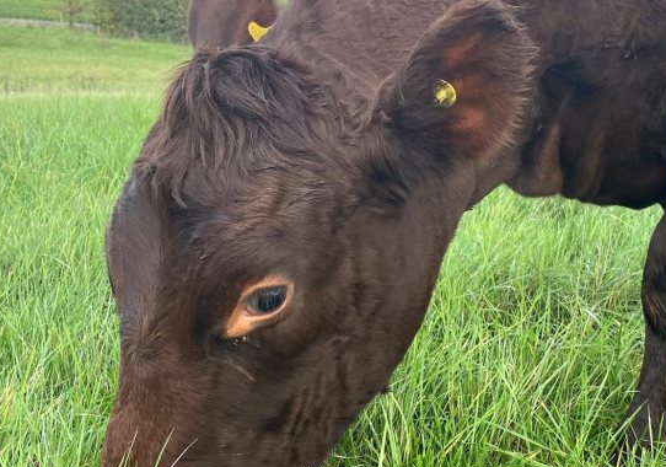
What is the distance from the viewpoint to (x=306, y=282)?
1787mm

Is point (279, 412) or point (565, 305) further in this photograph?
point (565, 305)

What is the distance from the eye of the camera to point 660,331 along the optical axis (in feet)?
8.07

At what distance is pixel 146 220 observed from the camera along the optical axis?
5.80 feet

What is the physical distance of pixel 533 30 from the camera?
7.54 ft

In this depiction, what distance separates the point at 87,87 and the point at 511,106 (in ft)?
60.8

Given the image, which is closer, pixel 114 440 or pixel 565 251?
pixel 114 440

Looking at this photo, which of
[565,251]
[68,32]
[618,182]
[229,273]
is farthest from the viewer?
[68,32]

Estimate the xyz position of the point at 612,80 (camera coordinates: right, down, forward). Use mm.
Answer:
(908, -497, 2413)

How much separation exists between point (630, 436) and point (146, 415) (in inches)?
62.4

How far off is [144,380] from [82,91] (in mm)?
14684

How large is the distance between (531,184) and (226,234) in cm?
133

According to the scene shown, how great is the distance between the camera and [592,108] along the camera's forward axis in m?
2.49

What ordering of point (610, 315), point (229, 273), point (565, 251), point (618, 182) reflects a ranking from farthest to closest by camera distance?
1. point (565, 251)
2. point (610, 315)
3. point (618, 182)
4. point (229, 273)

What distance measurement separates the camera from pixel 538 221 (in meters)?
4.76

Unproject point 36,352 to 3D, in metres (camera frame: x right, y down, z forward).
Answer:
(-1.10, 0.44, 2.92)

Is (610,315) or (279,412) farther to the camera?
(610,315)

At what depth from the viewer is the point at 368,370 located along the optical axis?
2.03m

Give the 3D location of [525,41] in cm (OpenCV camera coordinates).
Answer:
(46, -46, 180)

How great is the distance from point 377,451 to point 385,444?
4 centimetres

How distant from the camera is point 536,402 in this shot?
2.54 meters

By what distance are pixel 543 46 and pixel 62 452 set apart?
1.85 m

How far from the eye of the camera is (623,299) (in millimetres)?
3648
